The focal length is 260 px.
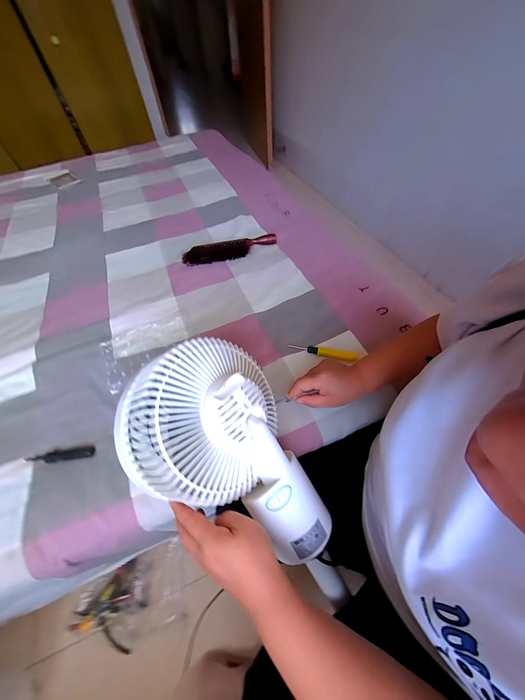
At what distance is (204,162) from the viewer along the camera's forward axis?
123.8 centimetres

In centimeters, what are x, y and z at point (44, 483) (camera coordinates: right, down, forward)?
(-36.3, 22.2, 43.1)

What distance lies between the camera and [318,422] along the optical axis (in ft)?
1.52

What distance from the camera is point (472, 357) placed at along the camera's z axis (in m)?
0.22

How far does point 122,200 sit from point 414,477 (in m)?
1.28

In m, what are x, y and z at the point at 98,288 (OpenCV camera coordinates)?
(-0.460, -0.174, 0.725)

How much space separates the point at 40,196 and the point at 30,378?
98.4 cm

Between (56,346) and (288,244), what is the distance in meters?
0.65

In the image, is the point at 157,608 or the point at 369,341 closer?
the point at 369,341

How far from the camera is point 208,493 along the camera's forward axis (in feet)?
0.99

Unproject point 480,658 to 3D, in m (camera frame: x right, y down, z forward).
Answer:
(0.134, 0.190, 0.159)

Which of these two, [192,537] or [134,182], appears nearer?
[192,537]

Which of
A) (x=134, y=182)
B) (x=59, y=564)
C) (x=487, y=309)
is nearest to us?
(x=487, y=309)

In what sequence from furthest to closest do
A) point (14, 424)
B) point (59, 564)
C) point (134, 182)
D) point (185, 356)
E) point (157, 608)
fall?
point (134, 182)
point (157, 608)
point (14, 424)
point (59, 564)
point (185, 356)

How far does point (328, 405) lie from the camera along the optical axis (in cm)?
42.6

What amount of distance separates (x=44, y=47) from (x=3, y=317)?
1.89 m

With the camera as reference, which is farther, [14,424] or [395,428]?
[14,424]

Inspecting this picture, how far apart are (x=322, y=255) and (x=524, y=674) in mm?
675

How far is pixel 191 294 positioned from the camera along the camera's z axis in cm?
67.5

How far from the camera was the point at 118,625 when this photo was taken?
1.986 ft

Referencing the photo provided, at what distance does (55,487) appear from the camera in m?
0.42

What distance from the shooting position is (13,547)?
38.1 centimetres

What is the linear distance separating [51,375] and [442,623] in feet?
2.31
